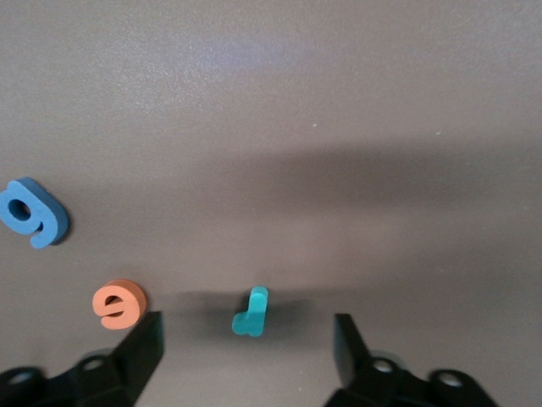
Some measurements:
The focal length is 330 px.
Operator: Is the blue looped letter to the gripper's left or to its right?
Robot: left
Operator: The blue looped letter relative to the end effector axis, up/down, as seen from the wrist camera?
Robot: up by 5.6 centimeters
